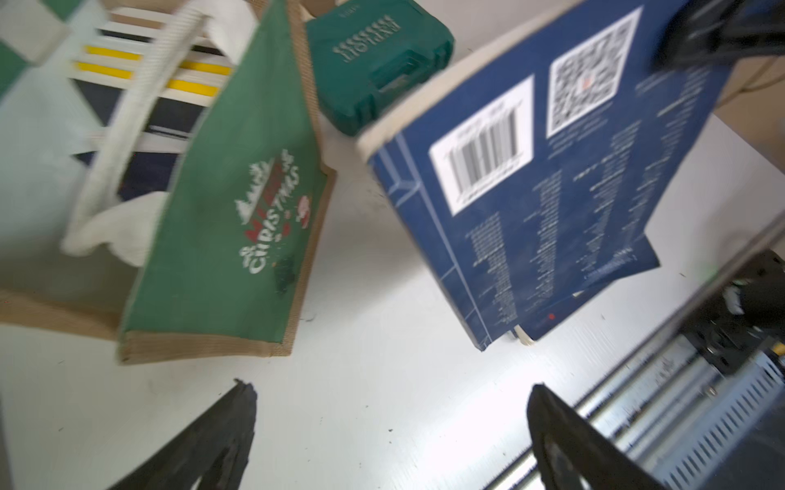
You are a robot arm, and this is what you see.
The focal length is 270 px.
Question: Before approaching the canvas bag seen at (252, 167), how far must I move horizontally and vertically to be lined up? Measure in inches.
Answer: Adjust 4.2 inches to the left and 1.7 inches up.

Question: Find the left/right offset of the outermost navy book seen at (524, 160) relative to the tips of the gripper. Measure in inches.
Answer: 2.0 inches to the right, roughly.

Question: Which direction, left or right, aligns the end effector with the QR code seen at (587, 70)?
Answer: Going by the photo, right.

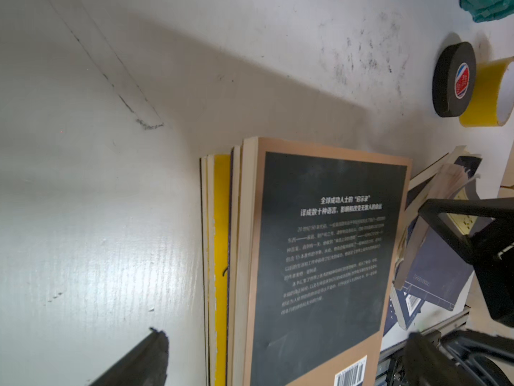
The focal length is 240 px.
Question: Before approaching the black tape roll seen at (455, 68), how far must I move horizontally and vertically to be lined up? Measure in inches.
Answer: Adjust 8.7 inches to the right and 4.0 inches up.

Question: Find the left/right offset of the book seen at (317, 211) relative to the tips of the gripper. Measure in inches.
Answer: 0.8 inches to the right, roughly.

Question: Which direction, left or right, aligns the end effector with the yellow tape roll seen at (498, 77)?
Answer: Going by the photo, right.

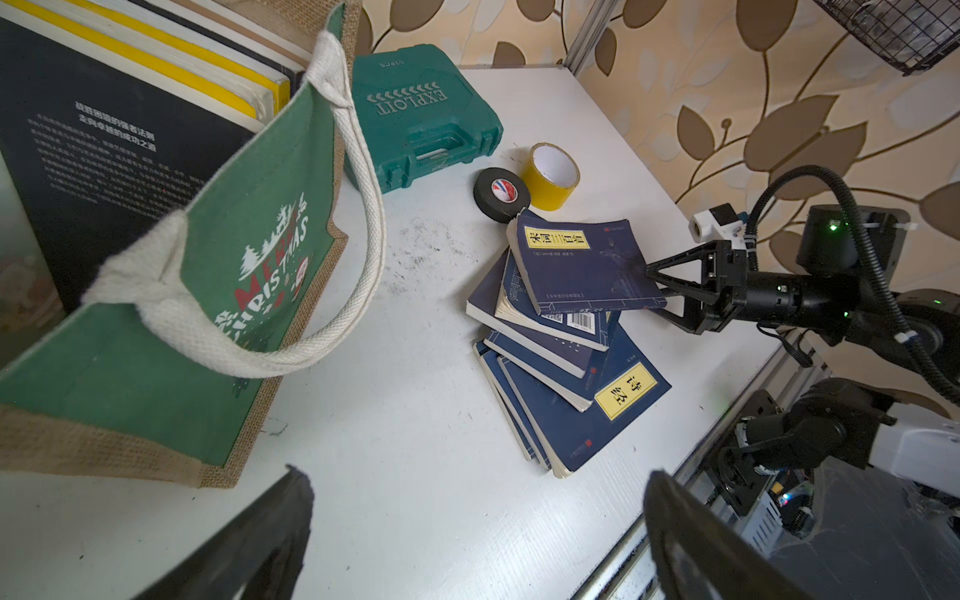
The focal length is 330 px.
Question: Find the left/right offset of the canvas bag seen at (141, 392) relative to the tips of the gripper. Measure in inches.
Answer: 5.5 inches to the left, roughly.

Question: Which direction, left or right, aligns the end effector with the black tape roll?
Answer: Going by the photo, right.

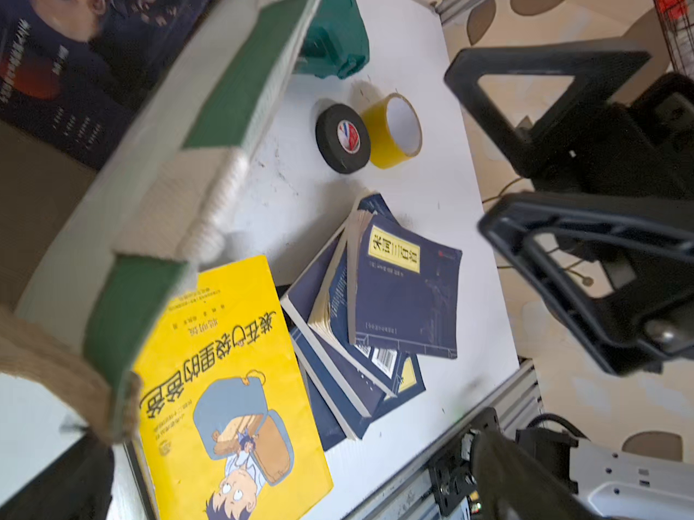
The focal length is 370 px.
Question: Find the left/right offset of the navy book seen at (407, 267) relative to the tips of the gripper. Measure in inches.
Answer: 5.1 inches to the right, roughly.

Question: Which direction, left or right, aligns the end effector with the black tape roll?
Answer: Going by the photo, right.

